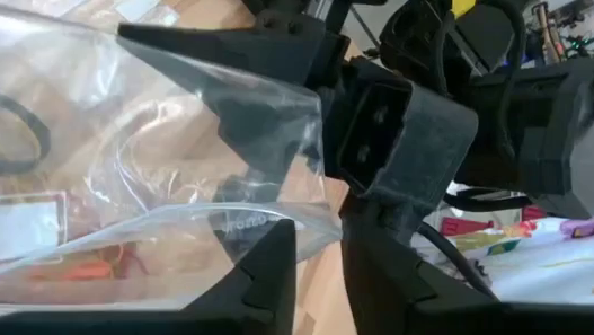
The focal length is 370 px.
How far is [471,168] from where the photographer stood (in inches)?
7.80

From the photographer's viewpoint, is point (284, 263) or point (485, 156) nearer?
point (284, 263)

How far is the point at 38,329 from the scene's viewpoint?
0.033 m

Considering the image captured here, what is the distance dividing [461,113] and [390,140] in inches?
1.17

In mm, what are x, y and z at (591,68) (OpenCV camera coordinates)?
(137, -46, 174)

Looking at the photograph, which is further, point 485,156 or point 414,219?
point 485,156

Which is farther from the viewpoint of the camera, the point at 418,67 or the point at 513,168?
the point at 418,67

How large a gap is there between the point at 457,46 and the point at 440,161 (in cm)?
10.0

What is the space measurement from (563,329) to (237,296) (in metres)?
0.044

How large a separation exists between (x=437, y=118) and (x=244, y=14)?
0.402 meters

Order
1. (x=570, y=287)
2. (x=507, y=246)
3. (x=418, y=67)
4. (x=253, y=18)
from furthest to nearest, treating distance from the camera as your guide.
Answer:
(x=507, y=246), (x=570, y=287), (x=253, y=18), (x=418, y=67)

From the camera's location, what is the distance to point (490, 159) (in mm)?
188

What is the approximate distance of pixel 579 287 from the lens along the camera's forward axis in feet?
3.588

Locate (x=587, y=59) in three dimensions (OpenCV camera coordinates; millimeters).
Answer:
(141, -52, 182)

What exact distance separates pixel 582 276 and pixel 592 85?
4.062 feet

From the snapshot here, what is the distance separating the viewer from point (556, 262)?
1.186 metres

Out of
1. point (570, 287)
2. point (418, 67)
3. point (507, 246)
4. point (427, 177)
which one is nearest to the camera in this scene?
point (427, 177)

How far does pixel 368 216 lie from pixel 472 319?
0.108 metres

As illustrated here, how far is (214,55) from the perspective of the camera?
151 mm

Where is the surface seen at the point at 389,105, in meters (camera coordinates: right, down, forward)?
(0.039, -0.026, 0.156)

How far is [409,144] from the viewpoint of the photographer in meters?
0.146

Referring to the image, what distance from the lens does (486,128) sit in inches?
7.35

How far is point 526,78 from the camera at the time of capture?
18.9 cm
